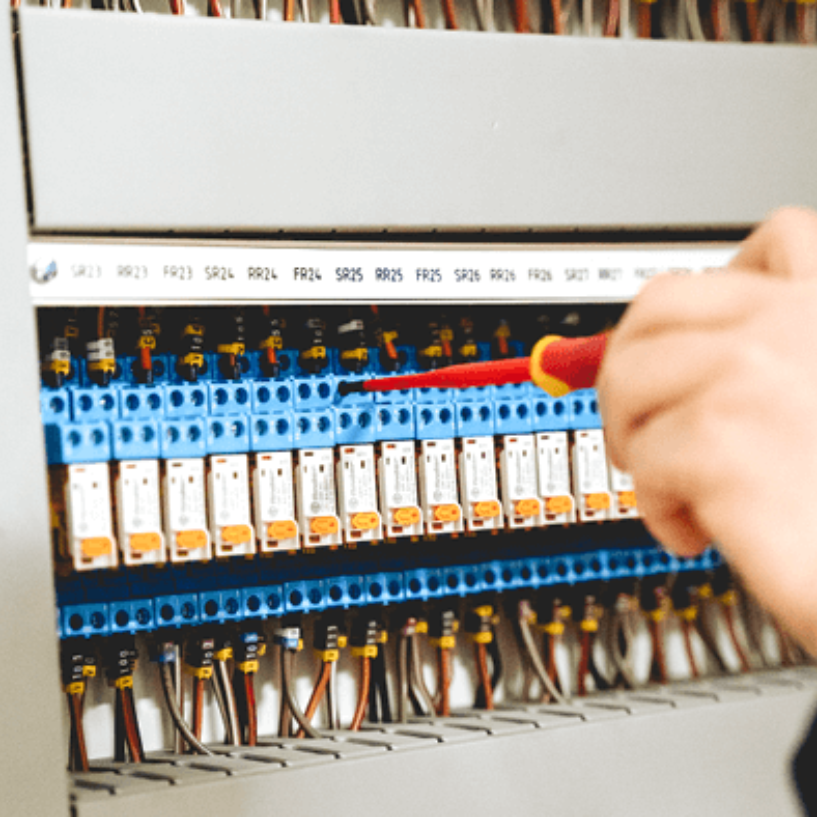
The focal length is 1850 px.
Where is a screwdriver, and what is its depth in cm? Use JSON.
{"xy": [533, 368], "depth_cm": 80.0}
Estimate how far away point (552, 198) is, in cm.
103.9
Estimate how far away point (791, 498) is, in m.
0.634
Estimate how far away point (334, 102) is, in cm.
99.1
